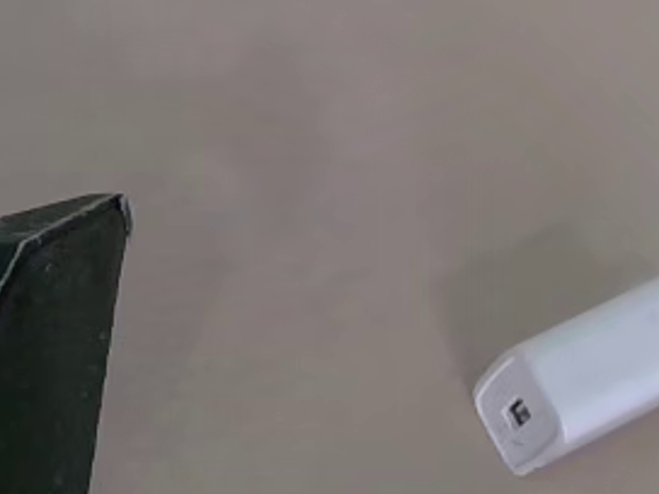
Compute the depth of the spot at pixel (568, 458) in camera coordinates. Report lengths in millimeters. Tell me briefly. Estimated at 235mm.
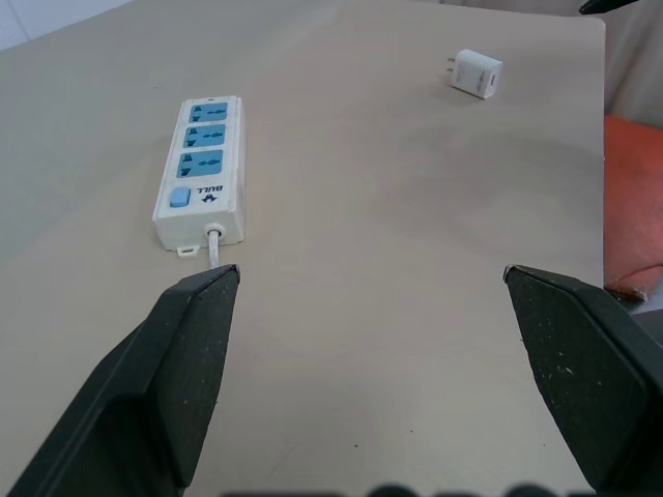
Compute the depth of the spot at pixel (204, 405) in camera coordinates. Report lengths in millimeters. Tell me briefly. Estimated at 78mm.
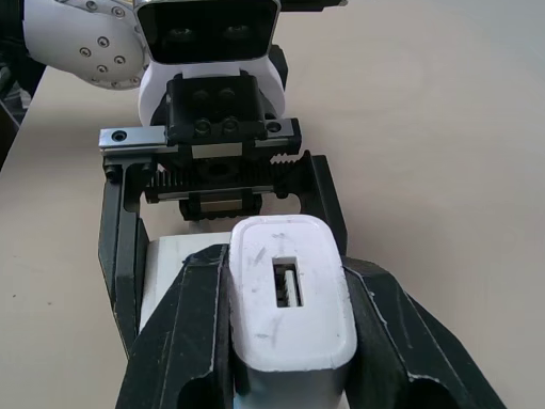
Compute the depth of the spot at pixel (307, 379) in camera coordinates. Report lengths in millimeters. Tell me briefly. Estimated at 71mm.
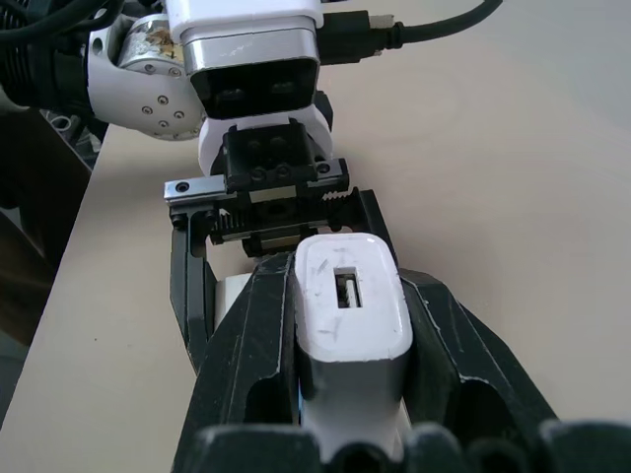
Compute the depth of the spot at pixel (91, 33) in camera coordinates. Report lengths in millimeters. Tell me briefly. Estimated at 200mm.
